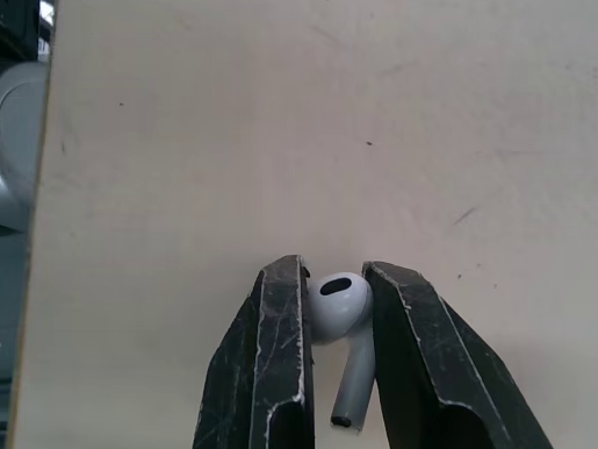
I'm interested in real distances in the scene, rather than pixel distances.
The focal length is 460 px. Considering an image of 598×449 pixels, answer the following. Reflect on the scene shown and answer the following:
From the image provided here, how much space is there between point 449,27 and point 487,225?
1.97 inches

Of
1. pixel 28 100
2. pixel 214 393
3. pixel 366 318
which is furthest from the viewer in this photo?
pixel 28 100

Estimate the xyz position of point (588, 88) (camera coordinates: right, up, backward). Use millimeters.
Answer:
(71, 33, -110)

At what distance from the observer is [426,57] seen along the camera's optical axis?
0.11 m

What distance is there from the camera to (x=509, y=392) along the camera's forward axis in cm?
6.0

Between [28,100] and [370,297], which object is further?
[28,100]

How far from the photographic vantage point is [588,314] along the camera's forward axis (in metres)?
0.10

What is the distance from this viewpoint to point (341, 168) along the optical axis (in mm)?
105

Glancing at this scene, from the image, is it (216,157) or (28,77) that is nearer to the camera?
(216,157)

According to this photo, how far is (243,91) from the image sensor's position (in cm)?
10.7

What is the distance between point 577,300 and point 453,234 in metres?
0.03

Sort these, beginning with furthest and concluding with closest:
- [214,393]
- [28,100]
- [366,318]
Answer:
[28,100]
[366,318]
[214,393]

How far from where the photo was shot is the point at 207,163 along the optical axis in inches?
4.10

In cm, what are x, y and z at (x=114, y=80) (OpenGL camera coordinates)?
(-4.3, 3.4, -10.7)

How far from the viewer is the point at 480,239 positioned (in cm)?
10.3

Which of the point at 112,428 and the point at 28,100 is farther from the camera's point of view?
the point at 28,100

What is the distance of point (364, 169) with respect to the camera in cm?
10.5

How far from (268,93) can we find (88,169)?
45 millimetres

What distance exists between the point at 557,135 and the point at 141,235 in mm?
100

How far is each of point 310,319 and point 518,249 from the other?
2.06 inches

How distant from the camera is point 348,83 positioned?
0.355 feet

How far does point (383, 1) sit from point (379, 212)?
0.05 m

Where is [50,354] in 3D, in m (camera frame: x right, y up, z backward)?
(-0.053, -0.027, -0.096)
